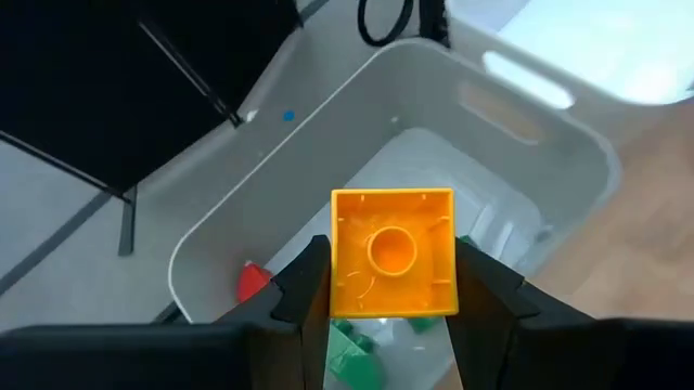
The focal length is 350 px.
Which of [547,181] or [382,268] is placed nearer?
[382,268]

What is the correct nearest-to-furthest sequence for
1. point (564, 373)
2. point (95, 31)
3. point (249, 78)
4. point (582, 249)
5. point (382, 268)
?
point (564, 373), point (382, 268), point (582, 249), point (95, 31), point (249, 78)

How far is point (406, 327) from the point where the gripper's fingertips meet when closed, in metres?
0.125

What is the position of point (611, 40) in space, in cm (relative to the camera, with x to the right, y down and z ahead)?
(19.3, -11.7, 25.7)

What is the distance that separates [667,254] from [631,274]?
2.4 cm

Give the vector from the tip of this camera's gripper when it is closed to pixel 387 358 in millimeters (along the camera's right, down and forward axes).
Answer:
(13, 77, 101)

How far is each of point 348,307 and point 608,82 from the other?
26.2 centimetres

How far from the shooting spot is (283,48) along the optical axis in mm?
1431

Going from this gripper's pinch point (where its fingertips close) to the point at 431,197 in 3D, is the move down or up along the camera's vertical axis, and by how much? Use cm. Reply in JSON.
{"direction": "up", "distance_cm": 1.9}

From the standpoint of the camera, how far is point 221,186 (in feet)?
4.048

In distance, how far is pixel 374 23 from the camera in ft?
4.325

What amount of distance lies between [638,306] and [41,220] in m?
1.698

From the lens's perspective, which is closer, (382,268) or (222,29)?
(382,268)

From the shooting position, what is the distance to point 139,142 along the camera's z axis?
3.842 ft

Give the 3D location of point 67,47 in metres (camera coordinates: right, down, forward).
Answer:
(-0.712, -0.383, 0.876)

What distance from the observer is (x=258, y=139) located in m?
1.284

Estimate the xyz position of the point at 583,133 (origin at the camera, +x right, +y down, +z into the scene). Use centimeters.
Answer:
(10.7, -3.0, 15.9)

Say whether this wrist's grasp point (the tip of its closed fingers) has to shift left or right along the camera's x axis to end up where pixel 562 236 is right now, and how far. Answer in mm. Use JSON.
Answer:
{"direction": "right", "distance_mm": 87}

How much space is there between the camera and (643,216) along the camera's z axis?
212 mm

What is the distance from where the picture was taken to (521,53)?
0.182m

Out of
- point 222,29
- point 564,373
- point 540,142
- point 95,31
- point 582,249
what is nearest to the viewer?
point 564,373

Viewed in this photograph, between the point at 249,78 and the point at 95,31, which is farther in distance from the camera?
the point at 249,78

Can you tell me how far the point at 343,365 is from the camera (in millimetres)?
187

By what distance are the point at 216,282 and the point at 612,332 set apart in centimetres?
19.6

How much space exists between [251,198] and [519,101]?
15.3 centimetres

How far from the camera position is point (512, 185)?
0.231 meters

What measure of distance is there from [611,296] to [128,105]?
49.17 inches
